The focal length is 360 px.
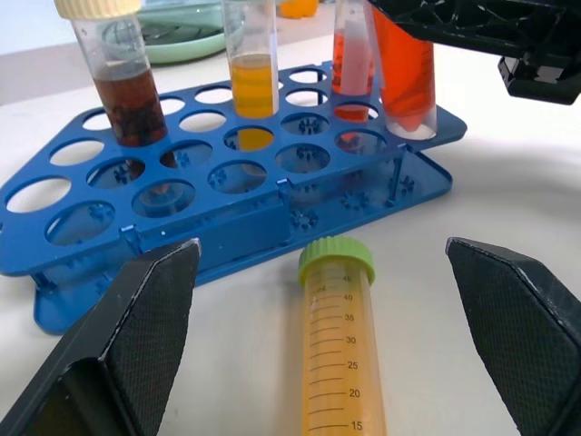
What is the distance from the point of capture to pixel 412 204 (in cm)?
21.8

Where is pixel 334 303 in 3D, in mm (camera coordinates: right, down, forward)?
(17, 34, 143)

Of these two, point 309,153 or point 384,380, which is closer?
point 384,380

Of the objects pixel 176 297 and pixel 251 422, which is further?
pixel 251 422

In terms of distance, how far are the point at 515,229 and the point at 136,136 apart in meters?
0.21

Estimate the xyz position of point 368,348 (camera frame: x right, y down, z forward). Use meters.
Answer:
(0.028, 0.047, 0.131)

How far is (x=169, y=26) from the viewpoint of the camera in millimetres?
415

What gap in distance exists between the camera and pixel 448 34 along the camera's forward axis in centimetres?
13.8

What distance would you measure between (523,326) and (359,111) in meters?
0.18

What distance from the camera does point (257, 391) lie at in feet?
0.46

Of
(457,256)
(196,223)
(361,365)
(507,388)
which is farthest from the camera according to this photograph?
(196,223)

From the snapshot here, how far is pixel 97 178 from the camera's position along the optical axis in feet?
0.60

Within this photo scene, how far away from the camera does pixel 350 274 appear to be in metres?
0.15

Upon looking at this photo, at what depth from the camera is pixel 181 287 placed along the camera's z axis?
8.6cm

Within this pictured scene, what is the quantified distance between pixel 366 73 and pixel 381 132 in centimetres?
5.3

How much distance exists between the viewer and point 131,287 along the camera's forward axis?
0.07 m

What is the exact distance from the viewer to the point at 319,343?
13.4 centimetres

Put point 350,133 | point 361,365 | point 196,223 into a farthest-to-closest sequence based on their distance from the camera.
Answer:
1. point 350,133
2. point 196,223
3. point 361,365

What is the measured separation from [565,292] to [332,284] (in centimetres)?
9.1

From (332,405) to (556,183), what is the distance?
210 mm

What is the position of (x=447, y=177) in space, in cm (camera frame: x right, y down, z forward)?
(10.2, -2.7, 23.5)

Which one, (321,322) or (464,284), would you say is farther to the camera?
(321,322)

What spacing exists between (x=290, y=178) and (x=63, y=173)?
0.12m
